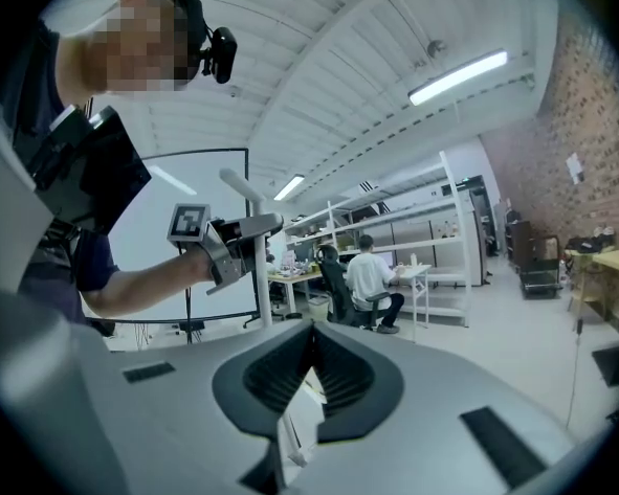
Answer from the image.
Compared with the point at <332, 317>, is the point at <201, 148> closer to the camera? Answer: No.
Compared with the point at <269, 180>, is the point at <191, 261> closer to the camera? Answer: Yes.
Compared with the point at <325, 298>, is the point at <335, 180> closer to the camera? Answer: No.
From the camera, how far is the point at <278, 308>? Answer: Approximately 3.08 m.
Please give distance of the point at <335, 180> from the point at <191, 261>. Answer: Approximately 3.72 m.
